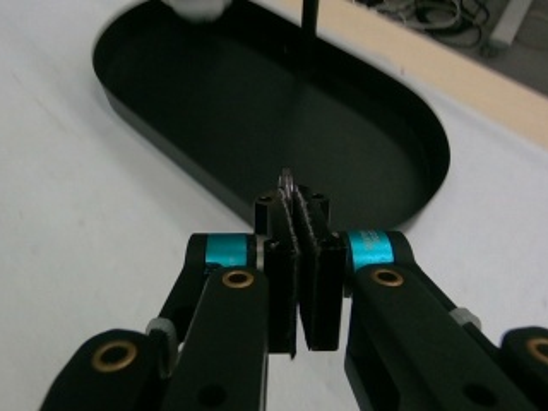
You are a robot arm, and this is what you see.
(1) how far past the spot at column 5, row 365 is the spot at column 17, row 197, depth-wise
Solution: 5.5 cm.
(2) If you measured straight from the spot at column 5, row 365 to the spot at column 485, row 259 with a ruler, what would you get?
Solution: 29.3 cm.
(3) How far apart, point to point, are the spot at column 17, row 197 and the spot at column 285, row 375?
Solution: 21.8 cm.
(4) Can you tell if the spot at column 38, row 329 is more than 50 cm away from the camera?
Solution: No.
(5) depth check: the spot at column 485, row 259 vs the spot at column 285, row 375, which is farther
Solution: The spot at column 485, row 259.
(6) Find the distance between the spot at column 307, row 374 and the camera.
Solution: 20.4 cm.
